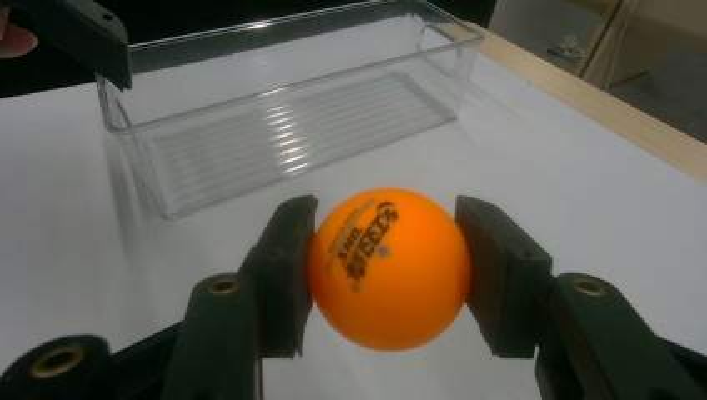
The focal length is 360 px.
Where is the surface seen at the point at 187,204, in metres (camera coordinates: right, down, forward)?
(-0.112, 0.003, 0.245)

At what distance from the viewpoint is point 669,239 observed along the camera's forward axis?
0.785 ft

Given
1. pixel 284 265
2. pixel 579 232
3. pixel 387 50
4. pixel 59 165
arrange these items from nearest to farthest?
1. pixel 284 265
2. pixel 579 232
3. pixel 59 165
4. pixel 387 50

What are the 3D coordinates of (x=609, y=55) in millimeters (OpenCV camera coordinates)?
(1071, -601, 1501)

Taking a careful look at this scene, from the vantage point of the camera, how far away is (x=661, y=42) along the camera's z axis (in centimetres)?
169.8

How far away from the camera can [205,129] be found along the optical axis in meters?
0.21

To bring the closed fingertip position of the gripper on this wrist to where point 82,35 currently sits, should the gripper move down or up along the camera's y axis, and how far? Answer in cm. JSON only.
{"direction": "up", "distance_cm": 6.3}

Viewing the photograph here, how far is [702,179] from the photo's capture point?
0.30 meters

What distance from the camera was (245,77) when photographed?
0.973 feet

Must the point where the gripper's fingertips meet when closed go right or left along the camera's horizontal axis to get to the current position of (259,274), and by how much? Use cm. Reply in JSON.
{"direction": "left", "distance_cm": 2.7}

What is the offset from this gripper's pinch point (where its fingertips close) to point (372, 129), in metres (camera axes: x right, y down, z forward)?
(0.007, -0.062, 0.173)

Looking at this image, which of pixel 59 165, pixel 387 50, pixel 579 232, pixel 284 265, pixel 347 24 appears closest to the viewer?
pixel 284 265

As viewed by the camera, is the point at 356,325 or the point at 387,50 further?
the point at 387,50

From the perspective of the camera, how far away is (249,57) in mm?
287

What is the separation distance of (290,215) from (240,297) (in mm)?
28

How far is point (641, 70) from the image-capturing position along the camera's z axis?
70.27 inches

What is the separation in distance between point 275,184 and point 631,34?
6.013 ft

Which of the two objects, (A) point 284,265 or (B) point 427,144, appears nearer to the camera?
(A) point 284,265

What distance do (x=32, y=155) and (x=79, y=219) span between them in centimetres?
8.7

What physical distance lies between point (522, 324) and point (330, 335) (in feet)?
0.45

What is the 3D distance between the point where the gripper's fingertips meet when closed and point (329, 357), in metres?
0.10

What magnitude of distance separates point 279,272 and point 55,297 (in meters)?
0.20

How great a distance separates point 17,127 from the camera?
295 mm

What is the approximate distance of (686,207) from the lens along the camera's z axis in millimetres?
259

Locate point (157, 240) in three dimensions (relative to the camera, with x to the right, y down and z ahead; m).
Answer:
(-0.122, 0.026, 0.226)

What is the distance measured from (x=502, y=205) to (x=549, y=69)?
0.916 feet

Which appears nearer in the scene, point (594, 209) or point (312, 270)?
point (312, 270)
